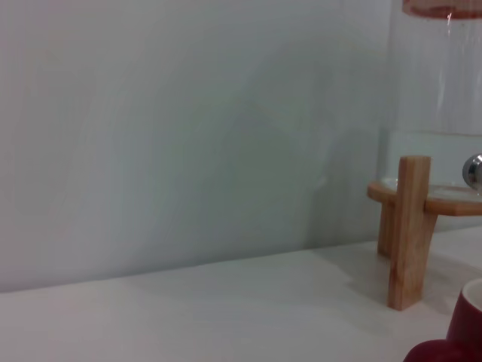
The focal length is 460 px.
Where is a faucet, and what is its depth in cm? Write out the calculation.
Pixel: (474, 172)
Endpoints: (472, 156), (472, 188)
Span in pixels = 188 - 156 = 32 px
Actual span ≈ 2.8 cm
Depth = focal length · actual span / span in pixels = 460 · 2.8 / 32 = 40.2 cm
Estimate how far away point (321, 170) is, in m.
0.588
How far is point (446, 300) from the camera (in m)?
0.450
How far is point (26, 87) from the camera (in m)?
0.418
